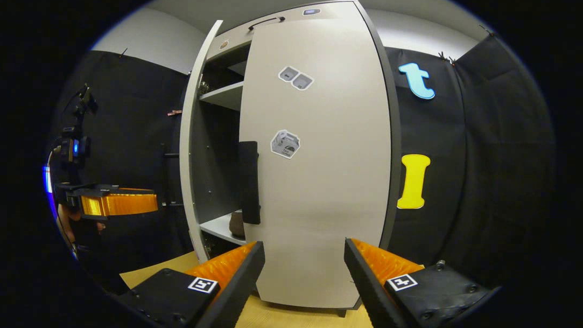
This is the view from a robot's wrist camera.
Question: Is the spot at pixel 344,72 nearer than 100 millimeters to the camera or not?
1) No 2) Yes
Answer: 1

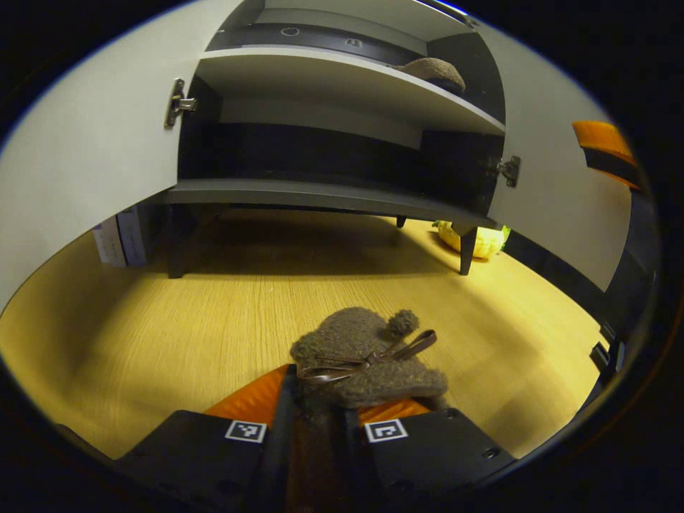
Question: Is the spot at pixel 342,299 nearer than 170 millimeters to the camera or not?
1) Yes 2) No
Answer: 2

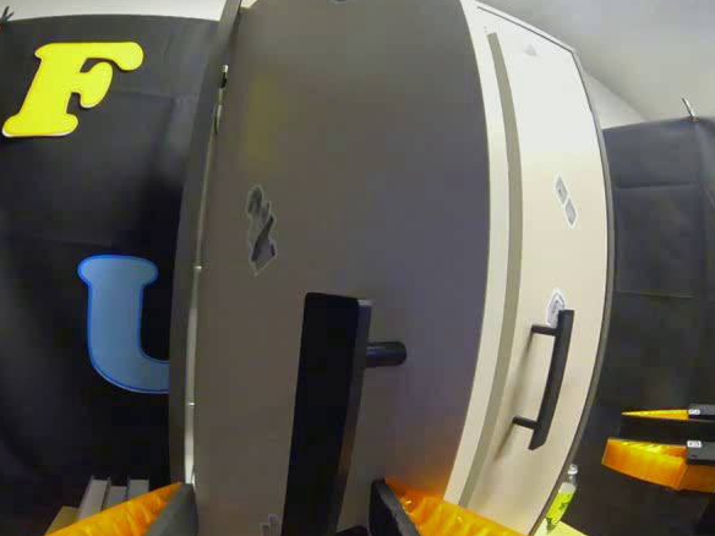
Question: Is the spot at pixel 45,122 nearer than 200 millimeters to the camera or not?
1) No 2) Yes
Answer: 1

